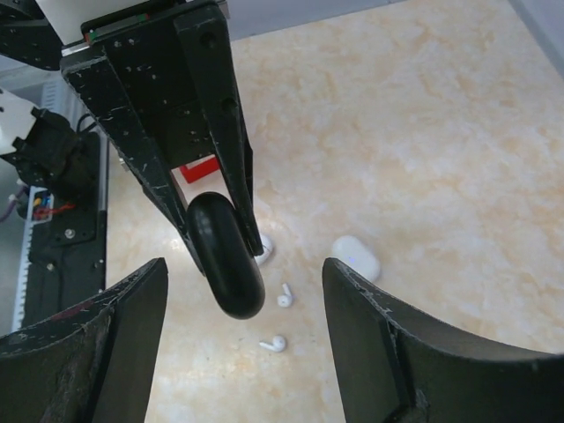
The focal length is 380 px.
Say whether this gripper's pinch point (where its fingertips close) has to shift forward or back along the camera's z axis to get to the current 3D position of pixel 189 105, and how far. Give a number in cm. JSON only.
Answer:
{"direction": "forward", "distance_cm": 5.9}

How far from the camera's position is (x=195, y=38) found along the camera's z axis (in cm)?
16.2

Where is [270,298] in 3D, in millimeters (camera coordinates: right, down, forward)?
(-16, 110, 483)

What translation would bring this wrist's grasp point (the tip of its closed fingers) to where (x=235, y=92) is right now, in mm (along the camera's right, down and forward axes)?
(-9, -81, 39)

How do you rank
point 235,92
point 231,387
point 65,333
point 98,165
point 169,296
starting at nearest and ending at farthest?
point 65,333 → point 235,92 → point 231,387 → point 169,296 → point 98,165

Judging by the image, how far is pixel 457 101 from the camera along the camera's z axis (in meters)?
0.586

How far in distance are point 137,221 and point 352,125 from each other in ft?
1.154

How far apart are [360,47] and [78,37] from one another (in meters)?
0.573

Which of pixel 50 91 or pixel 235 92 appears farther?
pixel 50 91

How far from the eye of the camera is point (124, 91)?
169 mm

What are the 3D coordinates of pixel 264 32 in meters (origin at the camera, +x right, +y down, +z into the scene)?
(-0.032, -0.329, 0.699)

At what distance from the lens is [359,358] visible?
0.102 metres

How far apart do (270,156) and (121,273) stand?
0.894 feet

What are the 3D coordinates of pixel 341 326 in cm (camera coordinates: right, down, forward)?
(1.8, 3.6, 12.0)

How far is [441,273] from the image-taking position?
479mm

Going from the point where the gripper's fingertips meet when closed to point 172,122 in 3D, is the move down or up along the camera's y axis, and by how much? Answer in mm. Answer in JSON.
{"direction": "up", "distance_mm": 72}

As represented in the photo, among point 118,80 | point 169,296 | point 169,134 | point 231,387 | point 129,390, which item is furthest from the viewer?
point 169,296

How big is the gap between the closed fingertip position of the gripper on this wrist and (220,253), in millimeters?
34

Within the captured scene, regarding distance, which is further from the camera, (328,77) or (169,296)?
(328,77)

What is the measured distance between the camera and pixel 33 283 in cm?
51.1

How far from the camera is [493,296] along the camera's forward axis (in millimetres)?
463

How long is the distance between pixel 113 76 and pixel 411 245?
425mm

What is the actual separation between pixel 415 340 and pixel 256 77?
62.9 centimetres

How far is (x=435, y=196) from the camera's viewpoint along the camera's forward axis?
52.4 cm

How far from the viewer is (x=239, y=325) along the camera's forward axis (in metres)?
0.472

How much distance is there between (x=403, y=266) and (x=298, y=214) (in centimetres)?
15.1

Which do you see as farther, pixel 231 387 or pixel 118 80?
pixel 231 387
